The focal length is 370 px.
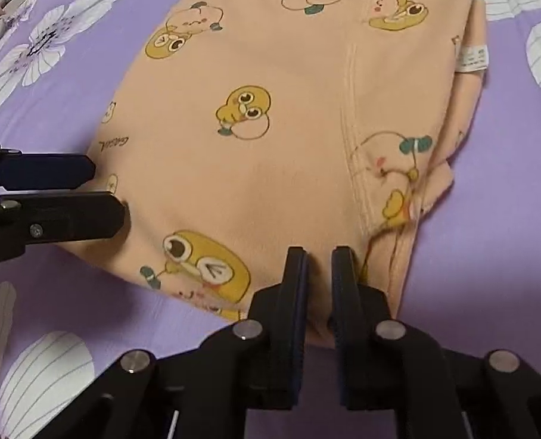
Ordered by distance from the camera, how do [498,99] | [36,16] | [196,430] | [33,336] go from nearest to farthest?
[196,430] < [498,99] < [33,336] < [36,16]

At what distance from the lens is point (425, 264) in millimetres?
119

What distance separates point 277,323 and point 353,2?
0.536 feet

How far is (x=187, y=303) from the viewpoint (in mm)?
139

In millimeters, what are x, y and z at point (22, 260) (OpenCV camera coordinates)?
(-152, 30, 185)

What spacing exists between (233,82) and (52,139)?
0.172m

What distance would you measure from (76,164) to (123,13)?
231 millimetres

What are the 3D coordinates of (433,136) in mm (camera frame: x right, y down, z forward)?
(56, -28, 115)

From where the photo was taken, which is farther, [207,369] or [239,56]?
[239,56]

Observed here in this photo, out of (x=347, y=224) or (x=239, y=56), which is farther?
(x=239, y=56)

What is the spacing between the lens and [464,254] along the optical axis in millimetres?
116

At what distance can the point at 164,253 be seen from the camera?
132 millimetres

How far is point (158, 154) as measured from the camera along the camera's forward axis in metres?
0.147

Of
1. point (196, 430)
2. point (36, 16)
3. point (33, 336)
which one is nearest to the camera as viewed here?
point (196, 430)

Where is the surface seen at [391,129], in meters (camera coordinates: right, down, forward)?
(0.041, -0.031, 0.118)

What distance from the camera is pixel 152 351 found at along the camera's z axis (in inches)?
5.36

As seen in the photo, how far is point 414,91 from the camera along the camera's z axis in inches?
4.77

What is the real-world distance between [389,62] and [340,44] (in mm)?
28

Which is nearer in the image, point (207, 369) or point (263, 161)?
point (207, 369)

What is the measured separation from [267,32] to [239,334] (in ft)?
0.493

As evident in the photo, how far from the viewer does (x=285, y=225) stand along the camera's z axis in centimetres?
12.2

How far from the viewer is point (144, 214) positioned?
138mm

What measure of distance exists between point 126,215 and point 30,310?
93 millimetres
